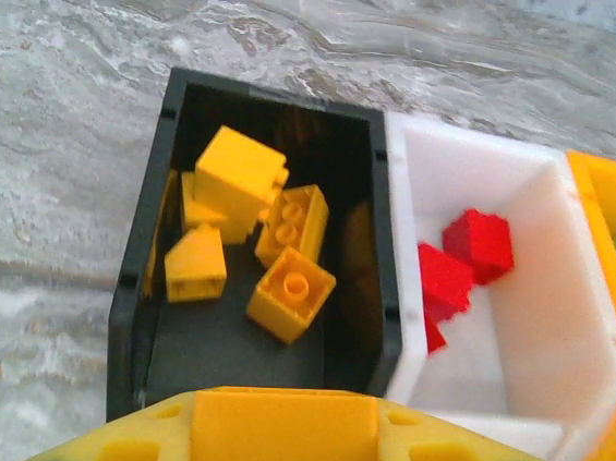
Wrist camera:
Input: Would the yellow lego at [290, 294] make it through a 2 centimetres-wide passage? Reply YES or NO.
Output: NO.
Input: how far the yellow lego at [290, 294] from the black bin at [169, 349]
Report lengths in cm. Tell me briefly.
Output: Roughly 7.5 centimetres.
